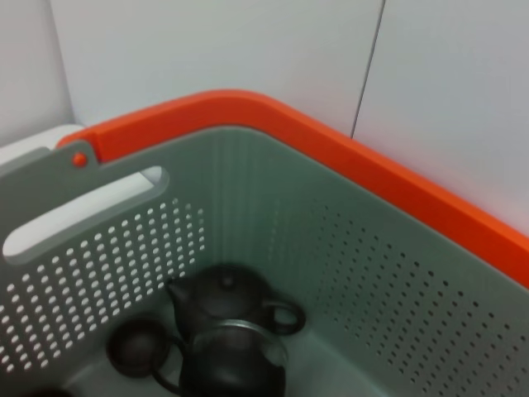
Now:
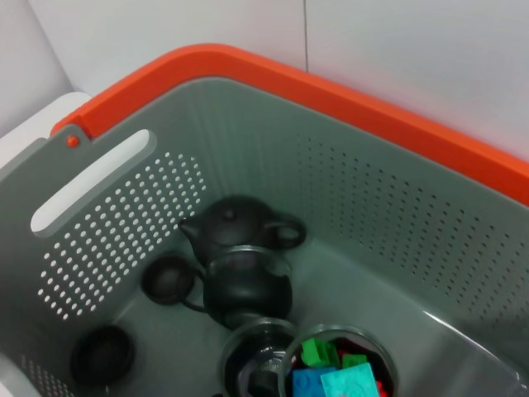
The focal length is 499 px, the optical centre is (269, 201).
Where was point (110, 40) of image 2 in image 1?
[133, 79]
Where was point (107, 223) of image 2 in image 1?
[89, 264]
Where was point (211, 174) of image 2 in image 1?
[214, 233]
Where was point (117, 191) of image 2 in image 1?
[111, 229]
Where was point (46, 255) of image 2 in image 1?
[10, 287]
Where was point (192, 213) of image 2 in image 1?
[182, 274]
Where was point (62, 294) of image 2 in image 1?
[14, 338]
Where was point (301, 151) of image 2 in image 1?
[325, 224]
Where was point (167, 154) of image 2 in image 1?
[175, 200]
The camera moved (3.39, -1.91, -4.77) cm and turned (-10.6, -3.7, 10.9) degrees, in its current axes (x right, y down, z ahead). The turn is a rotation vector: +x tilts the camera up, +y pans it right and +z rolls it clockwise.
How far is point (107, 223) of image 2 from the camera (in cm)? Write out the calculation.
Match in image 1: (89, 264)
Lens distortion: small
Corrected for the turn = (89, 264) rotated by (10.6, 3.7, -10.9) degrees = (132, 200)
Shift in x = 132 - 107 = 25 px
Pixels from centre = 132 - 269 = -137 px
Depth = (focal length * move right - pixels from centre * move ahead) / shift = (499 * 3.39 - (-137) * (-4.77)) / 25 = (1691.61 - 653.49) / 25 = 1038.12 / 25 = 41.5 cm
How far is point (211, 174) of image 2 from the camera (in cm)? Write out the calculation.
Match in image 1: (214, 233)
Lens distortion: small
Corrected for the turn = (214, 233) rotated by (10.6, 3.7, -10.9) degrees = (244, 148)
Shift in x = 244 - 211 = 33 px
Pixels from centre = 244 - 269 = -25 px
Depth = (focal length * move right - pixels from centre * move ahead) / shift = (499 * 3.39 - (-25) * (-4.77)) / 33 = (1691.61 - 119.25) / 33 = 1572.36 / 33 = 47.6 cm
